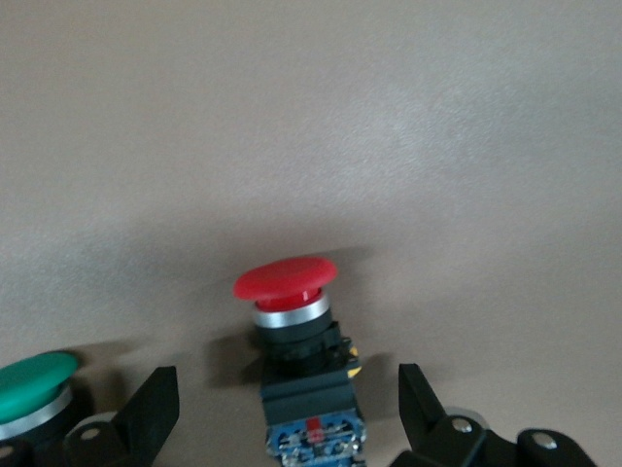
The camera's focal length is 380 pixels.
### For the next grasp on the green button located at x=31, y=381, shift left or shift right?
Left

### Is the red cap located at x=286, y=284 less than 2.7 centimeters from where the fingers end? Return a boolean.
False

